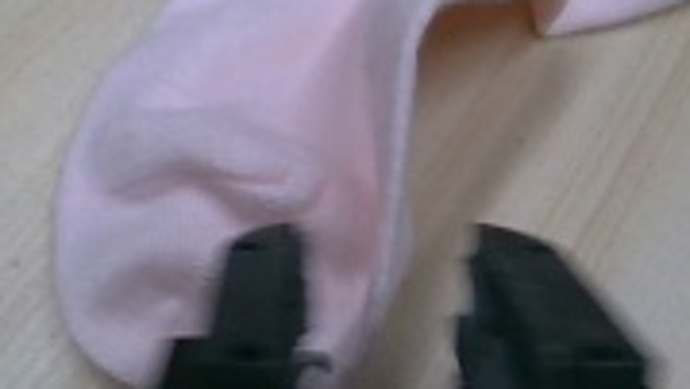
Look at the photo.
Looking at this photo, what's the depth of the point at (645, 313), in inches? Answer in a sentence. The distance from the camera to the point at (645, 313) is 5.4 in.
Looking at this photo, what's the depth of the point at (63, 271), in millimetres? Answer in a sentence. Measured from the camera, the point at (63, 271) is 129 mm away.
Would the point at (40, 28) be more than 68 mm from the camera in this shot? Yes
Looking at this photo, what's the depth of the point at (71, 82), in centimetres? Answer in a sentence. Seen from the camera, the point at (71, 82) lies at a depth of 15.3 cm.
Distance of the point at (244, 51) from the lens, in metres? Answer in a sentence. The z-distance from the camera to the point at (244, 51) is 0.142 m.
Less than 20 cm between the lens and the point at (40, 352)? Yes
